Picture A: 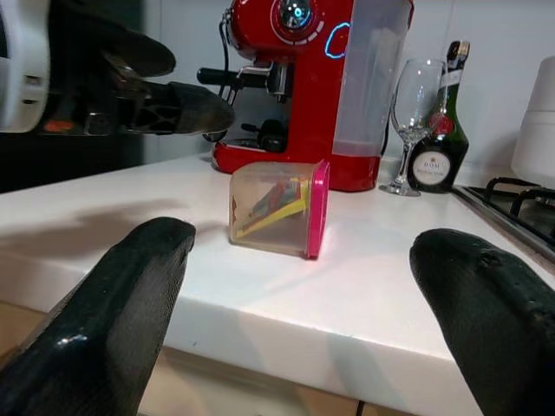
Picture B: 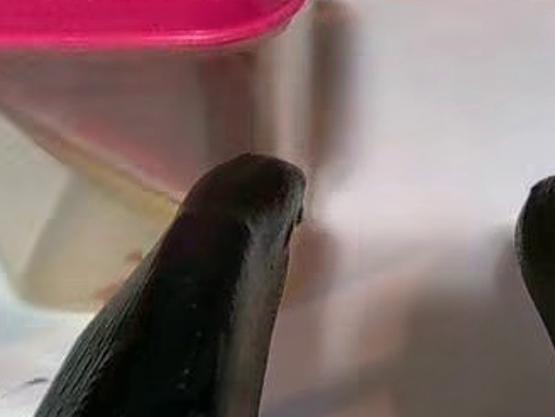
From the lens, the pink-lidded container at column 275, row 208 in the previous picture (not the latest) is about 257 millimetres away.
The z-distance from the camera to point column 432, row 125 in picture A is 557 millimetres.
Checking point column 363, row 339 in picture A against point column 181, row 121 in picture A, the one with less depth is point column 363, row 339 in picture A.
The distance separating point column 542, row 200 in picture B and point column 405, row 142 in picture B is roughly 76 millimetres.
